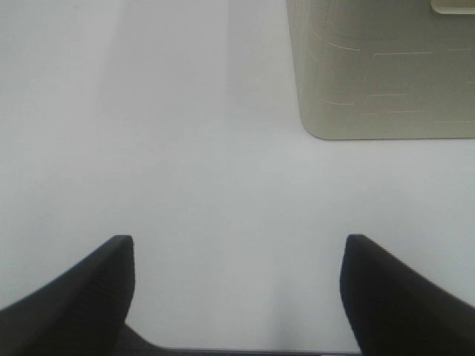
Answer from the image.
Question: Compute the lateral displacement of the beige bin at (378, 67) from the center of the fingertips. Reply in plain English.
Answer: Something like 12 cm right.

Question: How far ahead of the fingertips, along the gripper's axis, is the beige bin at (378, 67)? Reply in plain English.
Answer: 22 cm ahead.

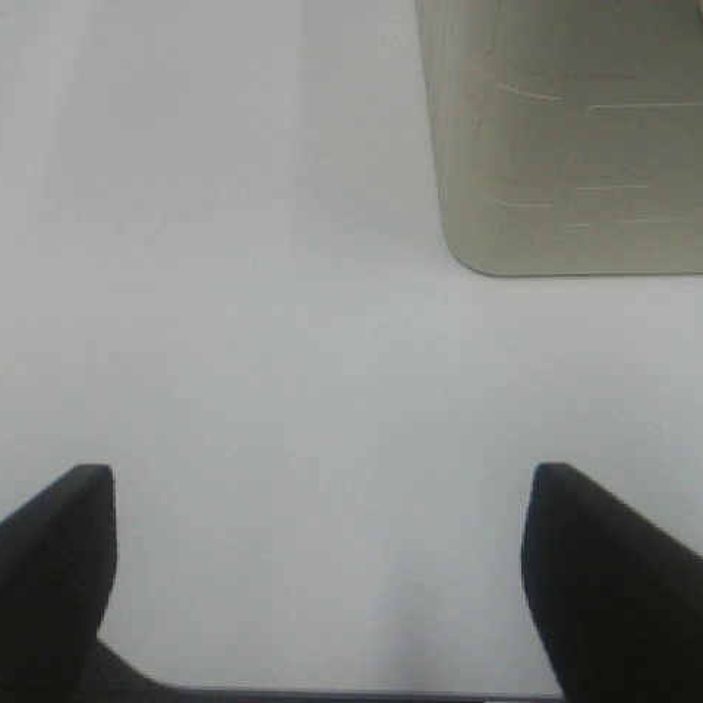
Question: Compute the lateral displacement of the beige bin at (596, 131) from the center of the fingertips. Reply in plain English.
Answer: Something like 12 cm right.

Question: How far ahead of the fingertips, along the gripper's axis, is the beige bin at (596, 131)? Reply in plain English.
Answer: 22 cm ahead.

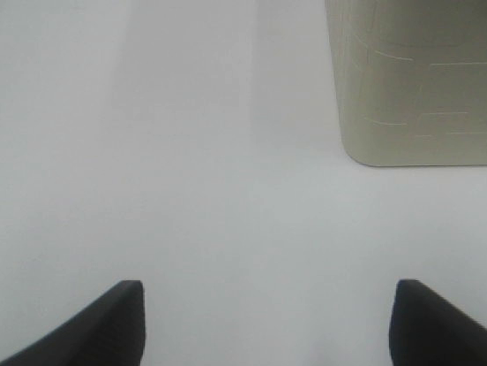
Question: Compute the lateral displacement of the beige bin at (444, 85) from the center of the fingertips. Reply in plain English.
Answer: Something like 13 cm right.

Question: How far ahead of the fingertips, along the gripper's axis, is the beige bin at (444, 85)? Reply in plain English.
Answer: 22 cm ahead.

